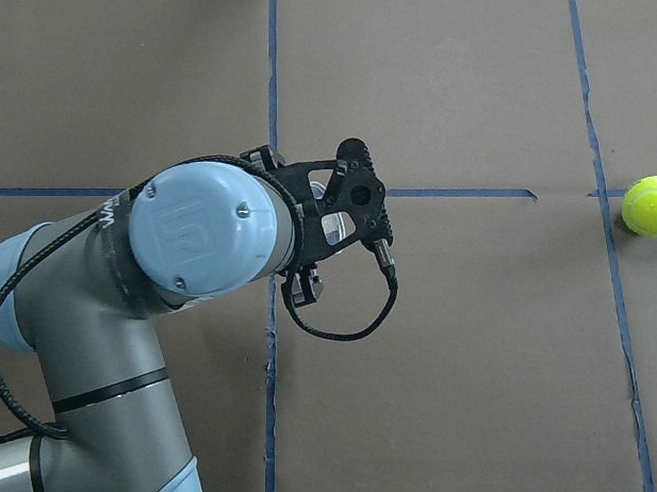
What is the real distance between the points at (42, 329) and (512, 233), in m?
0.602
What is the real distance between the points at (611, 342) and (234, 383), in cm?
42.2
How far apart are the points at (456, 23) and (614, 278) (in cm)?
39.2
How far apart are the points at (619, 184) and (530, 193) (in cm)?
10.6
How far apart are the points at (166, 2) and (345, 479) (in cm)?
65.6
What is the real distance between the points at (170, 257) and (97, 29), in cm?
67.1
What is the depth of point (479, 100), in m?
0.944
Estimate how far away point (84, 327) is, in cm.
45.3
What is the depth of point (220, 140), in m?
0.926
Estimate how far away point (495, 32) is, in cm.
98.4
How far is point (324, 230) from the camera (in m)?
0.553
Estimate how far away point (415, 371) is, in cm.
82.0
